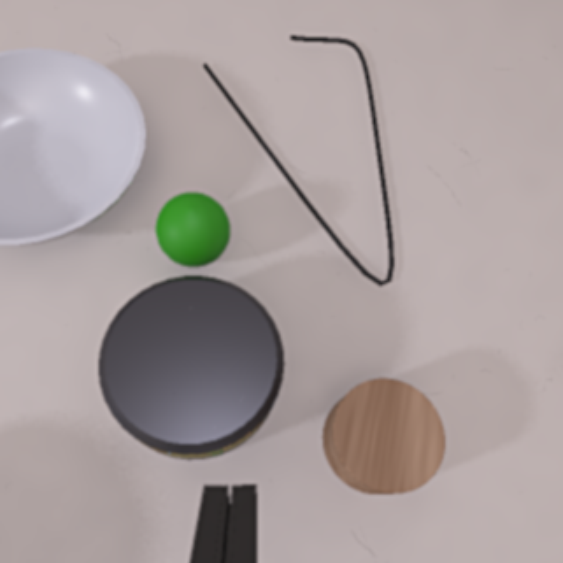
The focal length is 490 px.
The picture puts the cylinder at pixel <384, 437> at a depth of 21.7 centimeters.
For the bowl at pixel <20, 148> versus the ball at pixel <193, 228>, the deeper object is the bowl.
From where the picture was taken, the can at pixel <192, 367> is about 21.4 centimeters away.
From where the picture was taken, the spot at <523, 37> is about 38.0 centimeters away.
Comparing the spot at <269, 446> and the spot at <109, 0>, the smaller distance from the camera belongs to the spot at <269, 446>.
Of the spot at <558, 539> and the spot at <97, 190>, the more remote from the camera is the spot at <97, 190>.
